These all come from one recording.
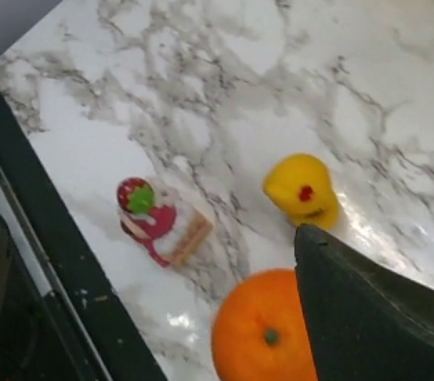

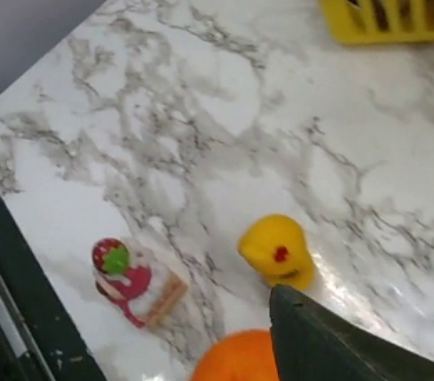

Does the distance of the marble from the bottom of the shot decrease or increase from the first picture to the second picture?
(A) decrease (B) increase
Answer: (A)
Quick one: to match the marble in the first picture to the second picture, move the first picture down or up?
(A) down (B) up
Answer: (A)
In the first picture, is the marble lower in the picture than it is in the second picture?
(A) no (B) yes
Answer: (A)
